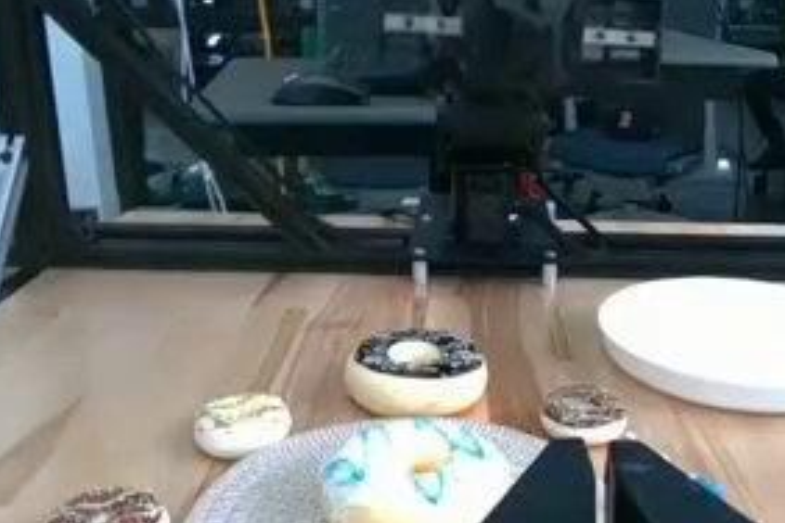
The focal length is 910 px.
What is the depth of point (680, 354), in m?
0.58
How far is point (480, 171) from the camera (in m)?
0.73
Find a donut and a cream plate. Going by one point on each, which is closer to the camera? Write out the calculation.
Donut: pixel (413, 374), depth ≈ 51.0 cm
Cream plate: pixel (736, 343), depth ≈ 59.1 cm
Comparison: 51.0 < 59.1
Closer: donut
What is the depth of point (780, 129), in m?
3.26
